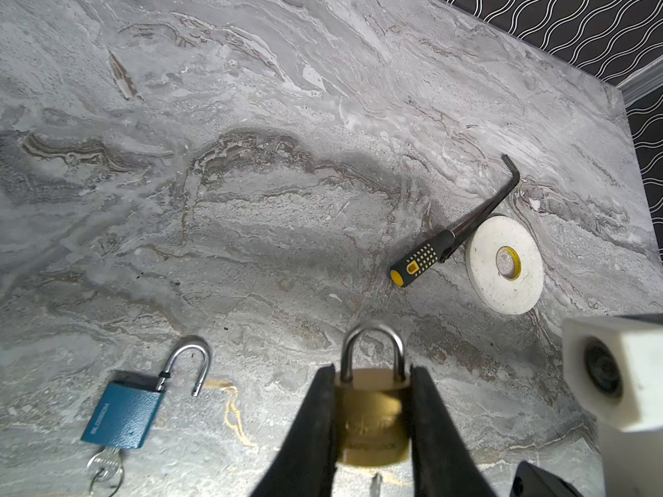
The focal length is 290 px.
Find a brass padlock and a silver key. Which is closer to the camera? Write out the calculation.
Brass padlock: pixel (371, 390), depth: about 8.0 cm
Silver key: pixel (104, 463), depth: about 20.6 cm
Depths: 8.0 < 20.6
Closer: brass padlock
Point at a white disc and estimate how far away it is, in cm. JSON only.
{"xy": [509, 293], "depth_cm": 36.4}
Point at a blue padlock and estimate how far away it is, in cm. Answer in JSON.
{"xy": [121, 420], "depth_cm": 20.5}
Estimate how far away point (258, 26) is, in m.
0.34
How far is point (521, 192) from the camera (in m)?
0.43
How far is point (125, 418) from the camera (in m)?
0.21
